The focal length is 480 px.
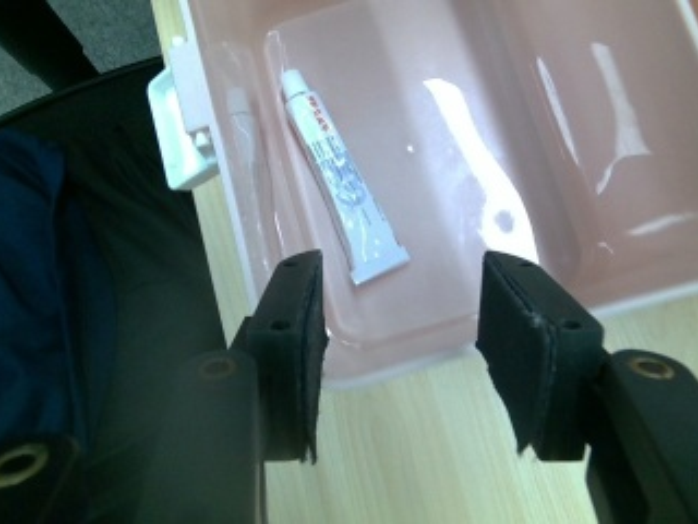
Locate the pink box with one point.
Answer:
(653,267)

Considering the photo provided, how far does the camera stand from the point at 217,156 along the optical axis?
0.17m

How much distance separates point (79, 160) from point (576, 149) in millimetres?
359

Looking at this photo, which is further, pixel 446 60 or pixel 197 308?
pixel 197 308

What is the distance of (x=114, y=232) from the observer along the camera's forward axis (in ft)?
1.19

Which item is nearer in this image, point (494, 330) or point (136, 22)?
point (494, 330)

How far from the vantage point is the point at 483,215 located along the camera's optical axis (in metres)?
0.27

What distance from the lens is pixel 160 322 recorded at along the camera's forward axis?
1.134 feet

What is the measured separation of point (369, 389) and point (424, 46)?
205 millimetres

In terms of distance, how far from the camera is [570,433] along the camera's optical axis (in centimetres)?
7.6

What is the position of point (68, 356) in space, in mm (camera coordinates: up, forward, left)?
(-63, 318, 186)

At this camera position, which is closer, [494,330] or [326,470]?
[494,330]

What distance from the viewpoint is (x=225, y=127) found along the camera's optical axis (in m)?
0.17

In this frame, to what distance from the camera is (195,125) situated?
15.6cm

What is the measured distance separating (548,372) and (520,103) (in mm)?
237

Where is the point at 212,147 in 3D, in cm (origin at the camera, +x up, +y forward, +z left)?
(3.8, 16.0, 4.6)

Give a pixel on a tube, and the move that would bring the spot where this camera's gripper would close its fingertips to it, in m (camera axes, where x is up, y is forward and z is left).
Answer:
[341, 173], offset (0.056, 0.152, 0.016)

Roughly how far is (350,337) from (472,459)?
0.09 meters

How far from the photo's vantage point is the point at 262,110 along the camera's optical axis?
28.1cm
